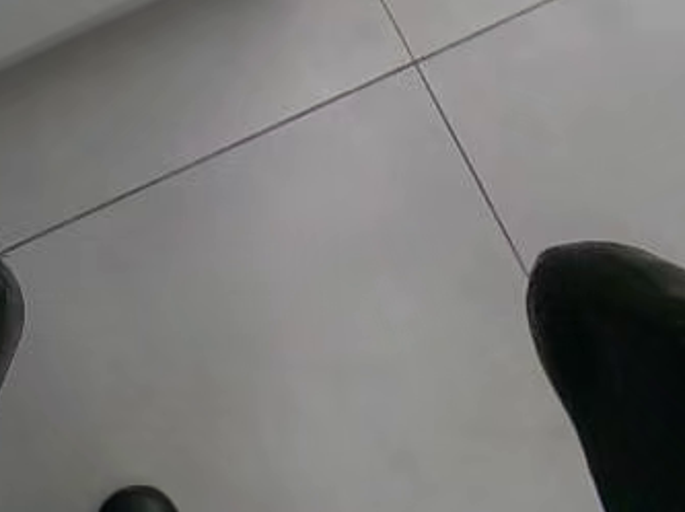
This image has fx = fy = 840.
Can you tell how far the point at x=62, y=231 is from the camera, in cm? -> 63.1 cm
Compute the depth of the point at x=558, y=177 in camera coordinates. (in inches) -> 26.9 in
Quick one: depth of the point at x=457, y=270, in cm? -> 66.3 cm
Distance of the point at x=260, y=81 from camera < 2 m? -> yes
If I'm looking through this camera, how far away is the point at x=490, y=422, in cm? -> 64.3 cm
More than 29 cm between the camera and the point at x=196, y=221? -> yes
